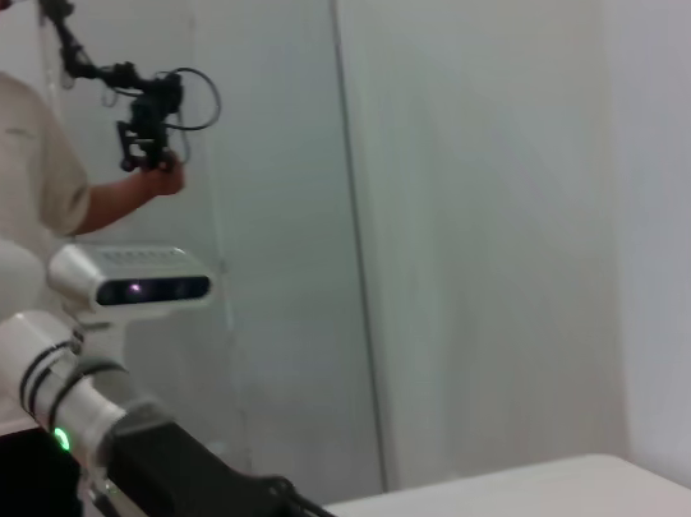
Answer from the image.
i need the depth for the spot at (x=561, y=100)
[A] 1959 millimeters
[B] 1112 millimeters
[B]
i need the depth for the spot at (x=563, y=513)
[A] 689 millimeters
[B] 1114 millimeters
[A]
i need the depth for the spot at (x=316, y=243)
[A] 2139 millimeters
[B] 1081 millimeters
[A]
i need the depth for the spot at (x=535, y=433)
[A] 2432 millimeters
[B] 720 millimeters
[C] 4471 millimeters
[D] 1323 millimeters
[D]
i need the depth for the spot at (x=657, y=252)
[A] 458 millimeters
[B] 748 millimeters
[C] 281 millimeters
[B]
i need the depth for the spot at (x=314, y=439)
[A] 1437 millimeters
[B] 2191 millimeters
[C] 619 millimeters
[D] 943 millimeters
[B]
